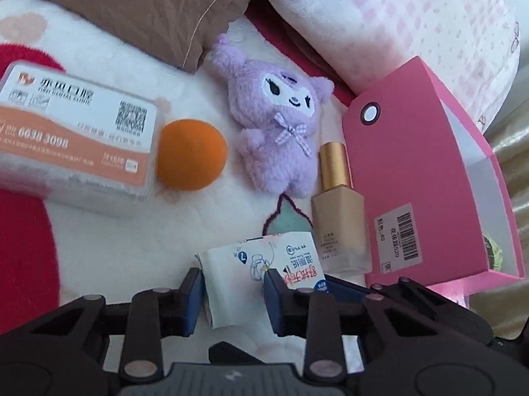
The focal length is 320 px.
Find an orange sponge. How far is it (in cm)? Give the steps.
Pixel: (191, 149)
Edges: (189, 190), (195, 119)
Span in the image = √((195 - 189)² + (190 - 119)²) = 71 px
Actual span ≈ 3.8 cm
Depth = focal length × actual span / span in the image = 320 × 3.8 / 71 = 17.1 cm
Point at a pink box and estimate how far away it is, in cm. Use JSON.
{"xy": [426, 172], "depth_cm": 21.4}
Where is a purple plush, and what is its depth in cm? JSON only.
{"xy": [276, 104], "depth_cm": 20.1}
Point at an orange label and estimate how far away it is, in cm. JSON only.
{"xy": [17, 132], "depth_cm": 10.9}
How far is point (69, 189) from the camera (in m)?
0.125
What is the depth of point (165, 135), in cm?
15.8
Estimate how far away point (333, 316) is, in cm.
8.2
